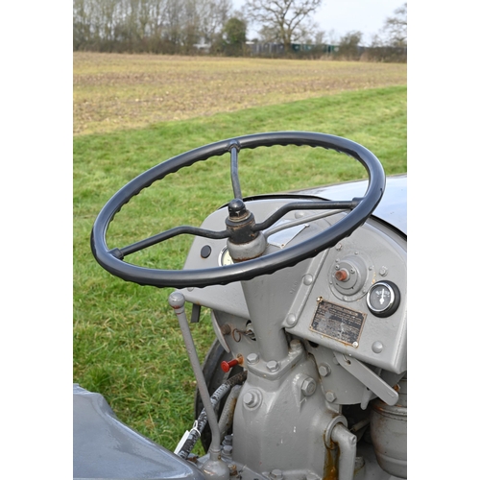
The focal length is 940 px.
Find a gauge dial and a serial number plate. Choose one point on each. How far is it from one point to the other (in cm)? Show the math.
Gauge dial: at (383, 299), depth: about 153.6 cm
Serial number plate: at (338, 323), depth: about 157.9 cm
Gap in the image plane: about 8.2 cm
Depth gap = 157.9 - 153.6 = 4.3 cm
Straight-line distance = sqrt(gap in the image plane^2 + depth gap^2) = sqrt(8.2^2 + 4.3^2) = 9.3 cm
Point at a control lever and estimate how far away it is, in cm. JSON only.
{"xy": [368, 378], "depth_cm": 157.4}
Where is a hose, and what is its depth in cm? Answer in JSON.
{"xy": [204, 417], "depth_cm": 173.1}
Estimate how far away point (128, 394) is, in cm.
244.3
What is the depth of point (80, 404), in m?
1.58
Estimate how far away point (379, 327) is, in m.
1.53
